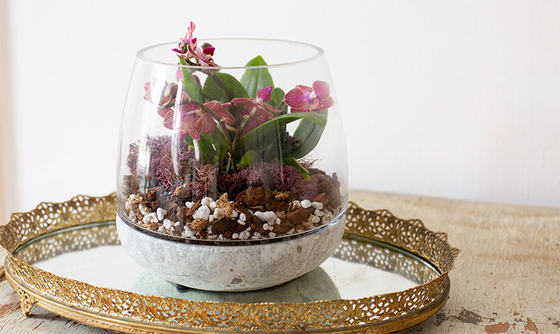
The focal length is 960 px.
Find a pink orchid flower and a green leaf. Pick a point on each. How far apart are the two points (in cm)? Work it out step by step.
Pink orchid flower: at (196, 118), depth ~ 80.7 cm
Green leaf: at (275, 131), depth ~ 81.2 cm
Difference in the image plane ~ 6.7 cm
Depth difference = 81.2 - 80.7 = 0.5 cm
Straight-line distance = sqrt(difference in the image plane**2 + depth difference**2) = sqrt(6.7**2 + 0.5**2) = 6.7 cm
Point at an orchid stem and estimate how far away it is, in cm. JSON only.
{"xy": [223, 128], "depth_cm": 80.9}
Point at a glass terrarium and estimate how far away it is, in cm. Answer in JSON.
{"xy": [229, 149], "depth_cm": 81.4}
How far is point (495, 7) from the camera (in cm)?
119.7
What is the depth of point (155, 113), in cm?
84.4
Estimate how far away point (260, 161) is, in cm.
81.2
